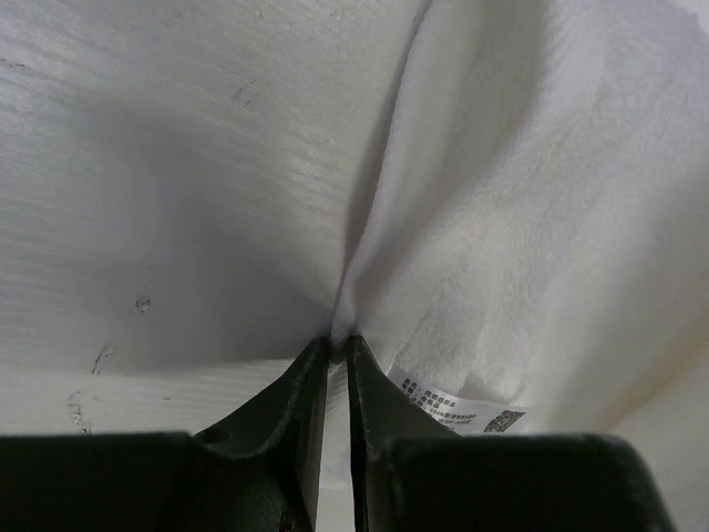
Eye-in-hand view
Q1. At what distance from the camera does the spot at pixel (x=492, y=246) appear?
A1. About 13.8 centimetres.

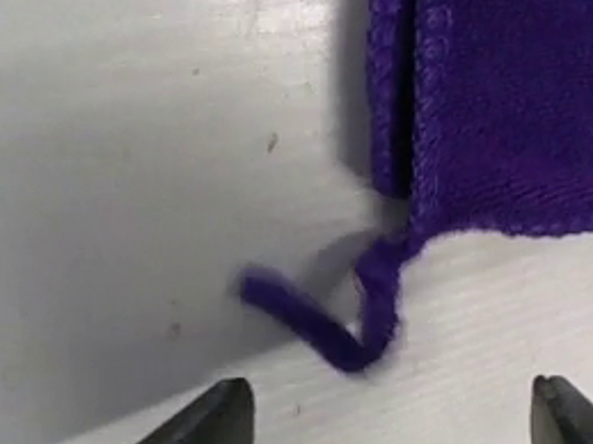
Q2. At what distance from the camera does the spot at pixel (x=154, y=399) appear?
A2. About 15.9 centimetres.

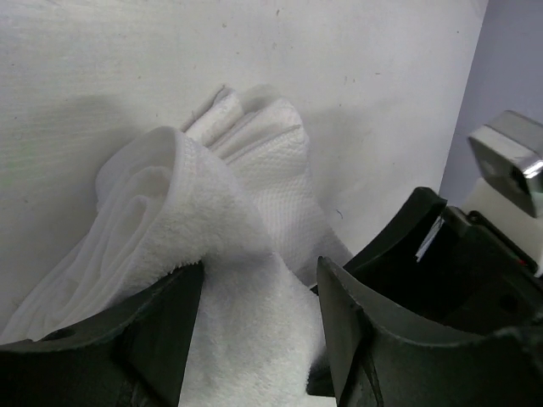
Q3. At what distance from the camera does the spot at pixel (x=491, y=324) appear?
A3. About 15.3 centimetres.

